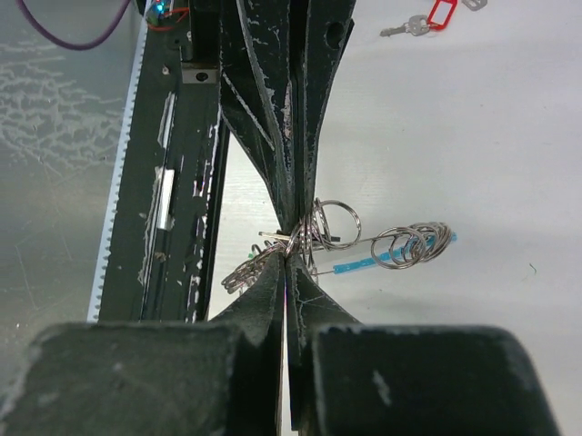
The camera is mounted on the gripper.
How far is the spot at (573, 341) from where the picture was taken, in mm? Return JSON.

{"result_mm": 300}

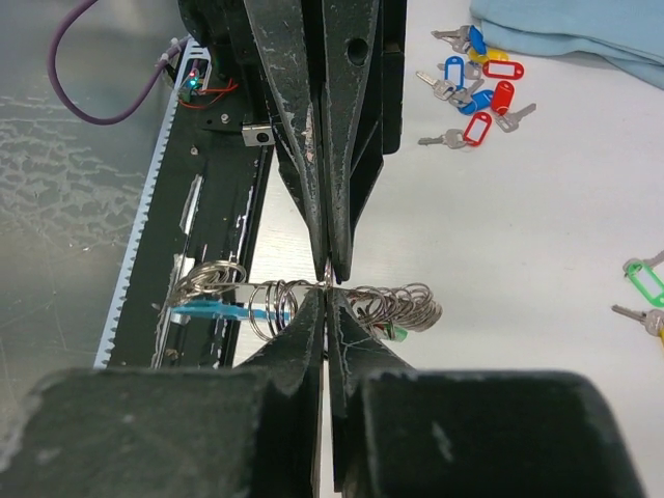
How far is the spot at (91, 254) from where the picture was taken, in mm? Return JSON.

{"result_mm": 441}

